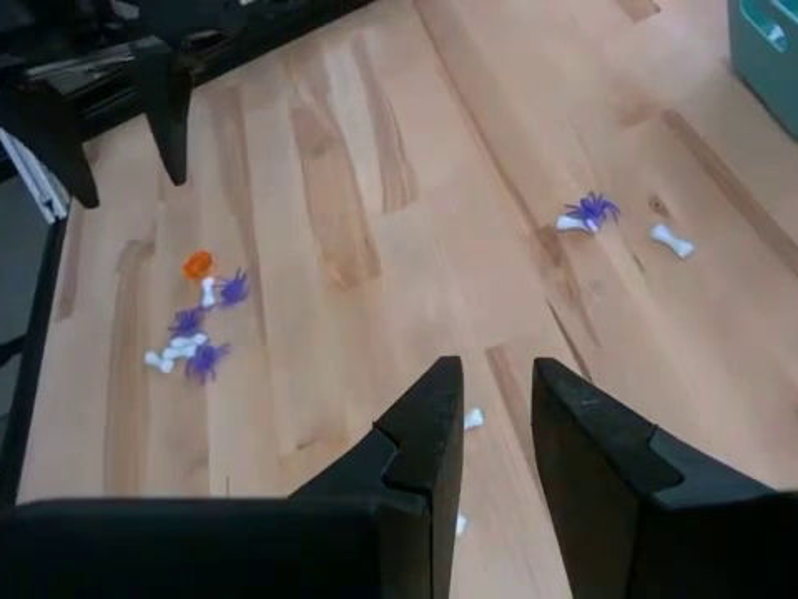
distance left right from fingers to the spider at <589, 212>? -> For the spider at <589, 212>: 7.0 cm to the right.
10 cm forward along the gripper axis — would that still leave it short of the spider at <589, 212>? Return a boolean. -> true
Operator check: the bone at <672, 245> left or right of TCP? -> Easy: right.
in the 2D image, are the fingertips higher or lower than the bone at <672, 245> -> In the 2D image, the fingertips appear lower than the bone at <672, 245>.
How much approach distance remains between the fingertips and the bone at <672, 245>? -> 19.8 cm.
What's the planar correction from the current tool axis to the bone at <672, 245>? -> Aligning the claw with the bone at <672, 245> in the gripper's own frame takes 11.0 cm to the right and 2.4 cm down.
